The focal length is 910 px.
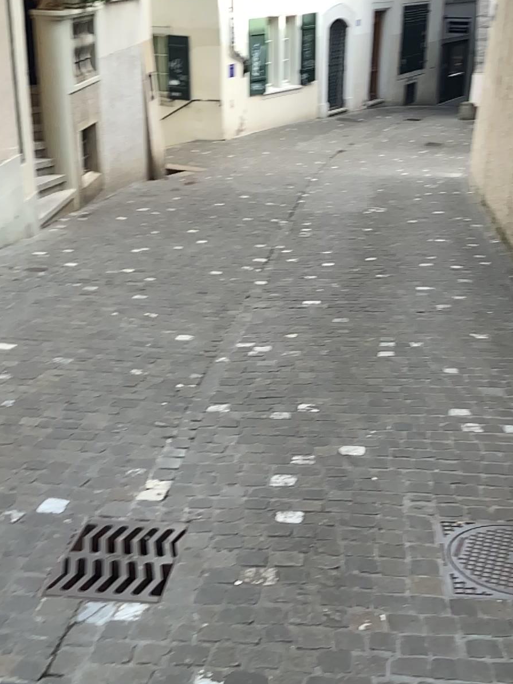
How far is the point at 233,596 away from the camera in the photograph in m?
2.85

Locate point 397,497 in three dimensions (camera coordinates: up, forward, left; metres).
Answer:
(-0.59, 3.49, -0.53)

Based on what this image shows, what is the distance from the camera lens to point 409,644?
2.60m

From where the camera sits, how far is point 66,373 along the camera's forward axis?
4.82m

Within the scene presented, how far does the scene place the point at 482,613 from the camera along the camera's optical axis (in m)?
2.75

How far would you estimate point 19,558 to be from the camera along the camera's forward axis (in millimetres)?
3068

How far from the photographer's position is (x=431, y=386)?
4.64 metres

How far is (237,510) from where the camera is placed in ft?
11.2

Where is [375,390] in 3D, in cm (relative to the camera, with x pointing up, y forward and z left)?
(-24, 460, -60)

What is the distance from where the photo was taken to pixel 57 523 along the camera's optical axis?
10.9 ft

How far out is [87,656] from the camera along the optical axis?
2.56 m

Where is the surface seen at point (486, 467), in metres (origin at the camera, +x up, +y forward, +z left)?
(-0.51, 3.73, -0.94)
